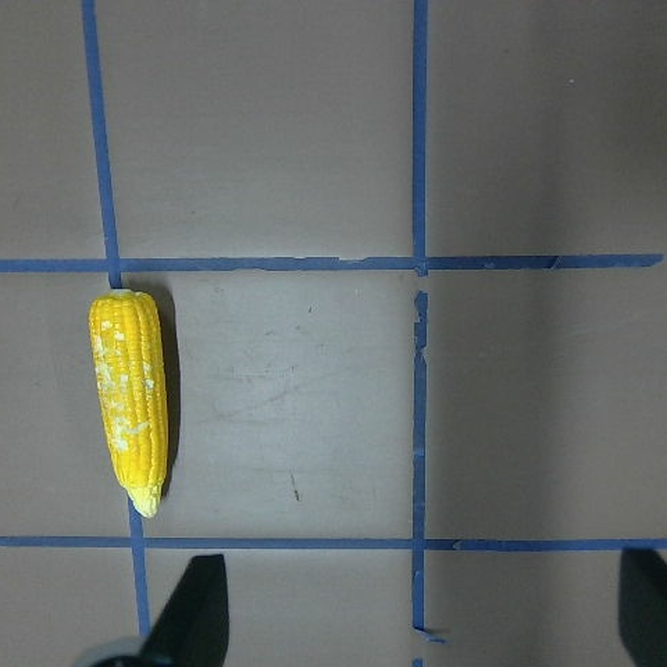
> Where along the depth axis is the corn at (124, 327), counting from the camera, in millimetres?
457 millimetres
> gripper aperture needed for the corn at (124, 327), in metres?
0.046 metres
